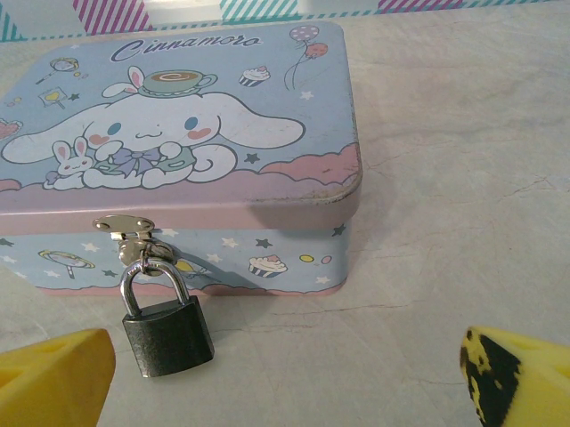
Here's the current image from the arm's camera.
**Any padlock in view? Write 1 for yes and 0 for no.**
1

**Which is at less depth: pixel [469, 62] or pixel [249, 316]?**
pixel [249, 316]

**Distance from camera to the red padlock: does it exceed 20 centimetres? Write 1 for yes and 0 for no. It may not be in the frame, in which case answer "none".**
none

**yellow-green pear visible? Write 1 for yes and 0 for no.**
0

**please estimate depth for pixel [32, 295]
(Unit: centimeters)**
19.1 centimetres

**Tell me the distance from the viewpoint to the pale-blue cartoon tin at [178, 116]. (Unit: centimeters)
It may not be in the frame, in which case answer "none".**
15.1 centimetres

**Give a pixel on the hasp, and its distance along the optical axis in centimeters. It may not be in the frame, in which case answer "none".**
[126, 229], 13.1 centimetres

